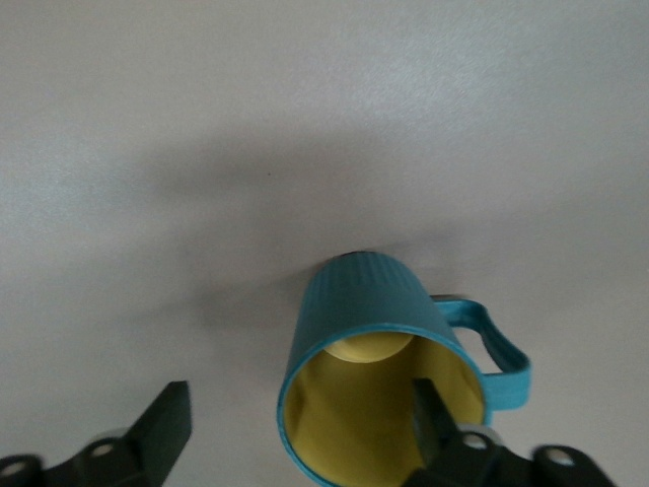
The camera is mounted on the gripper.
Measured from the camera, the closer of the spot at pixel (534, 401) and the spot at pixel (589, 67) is the spot at pixel (589, 67).
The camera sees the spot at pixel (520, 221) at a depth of 22.1cm.
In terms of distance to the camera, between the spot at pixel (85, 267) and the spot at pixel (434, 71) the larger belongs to the spot at pixel (85, 267).
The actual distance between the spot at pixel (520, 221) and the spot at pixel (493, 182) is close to 2.9cm.
